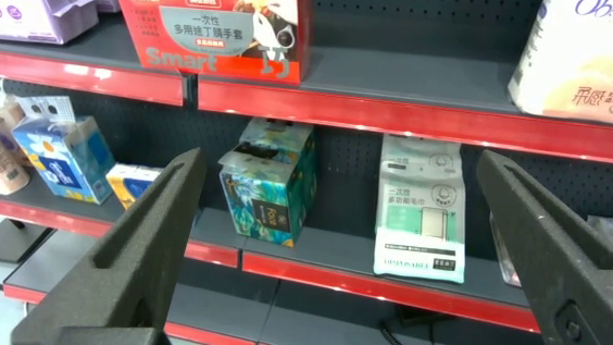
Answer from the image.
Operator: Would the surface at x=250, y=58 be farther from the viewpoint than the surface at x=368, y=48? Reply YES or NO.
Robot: NO.
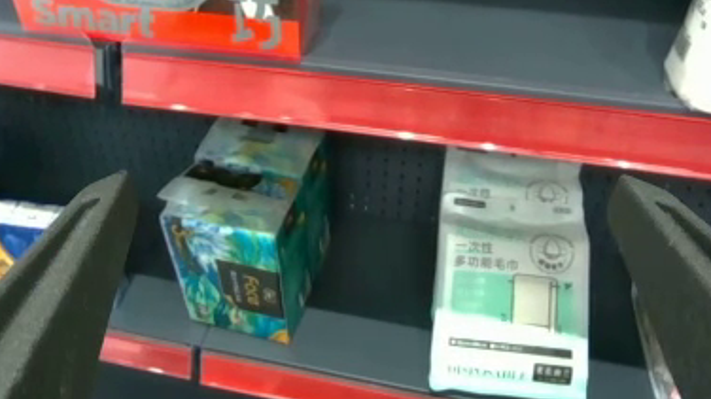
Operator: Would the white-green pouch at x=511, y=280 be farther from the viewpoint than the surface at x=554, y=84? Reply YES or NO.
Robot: YES.
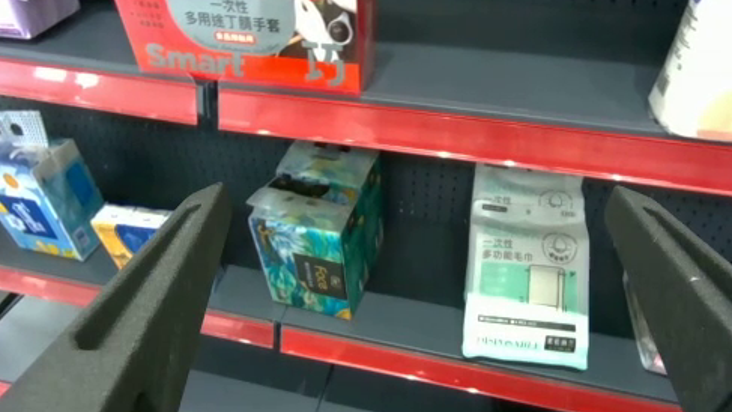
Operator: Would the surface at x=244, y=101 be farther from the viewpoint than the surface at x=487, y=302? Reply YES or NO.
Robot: NO.
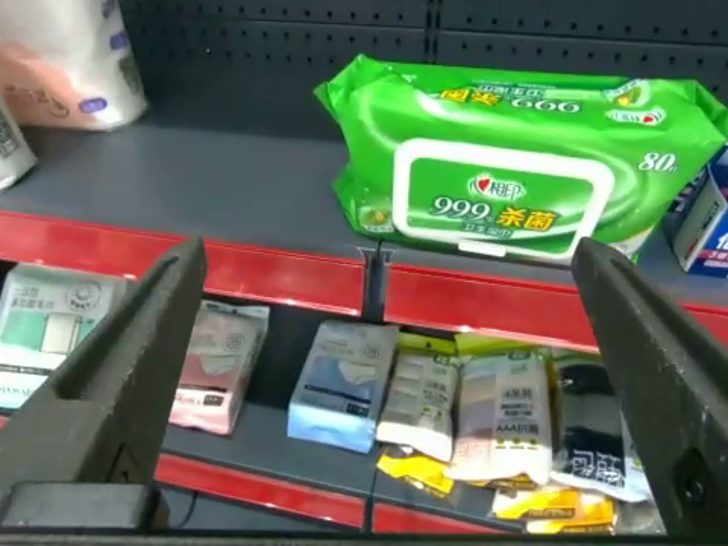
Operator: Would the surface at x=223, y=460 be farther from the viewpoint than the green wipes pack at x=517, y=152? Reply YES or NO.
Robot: YES.
